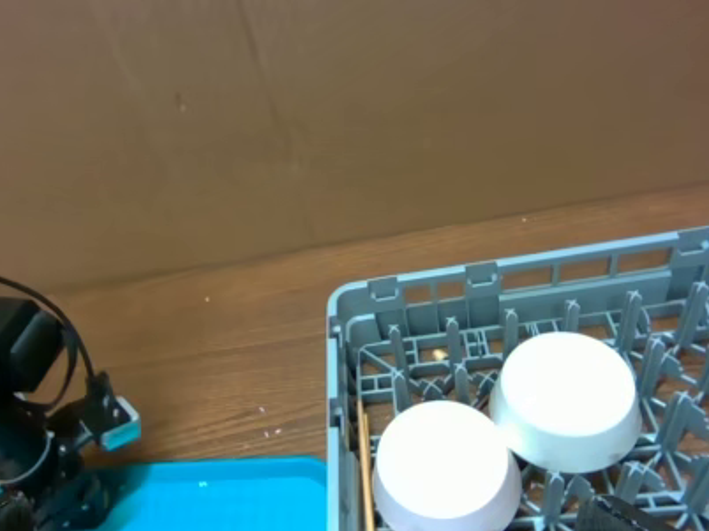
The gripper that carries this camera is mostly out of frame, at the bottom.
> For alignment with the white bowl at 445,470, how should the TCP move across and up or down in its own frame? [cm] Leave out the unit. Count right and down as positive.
(10.2, 20.9)
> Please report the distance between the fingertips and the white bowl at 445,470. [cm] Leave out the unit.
35.5
